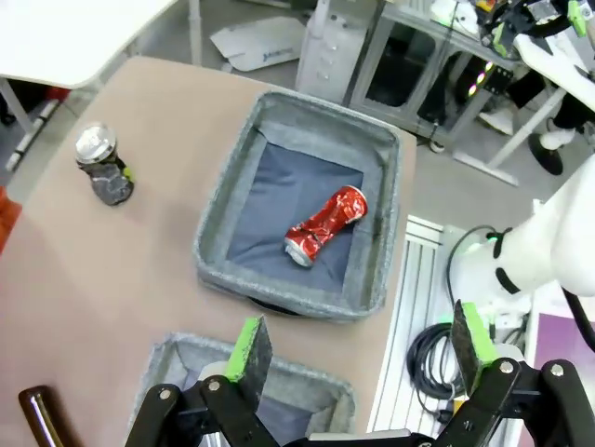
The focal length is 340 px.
> Identify the one closer to the camera: the point at (51,172) or the upright black printed can at pixel (105,167).
The upright black printed can at pixel (105,167)
> Identify the one closer to the camera: the point at (367,183) or the point at (419,279).
The point at (367,183)
> Identify the one closer to the camera: the point at (361,284) or the point at (512,314).
The point at (361,284)
> Identify the one closer to the camera: the point at (273,116) or the point at (403,61).
The point at (273,116)
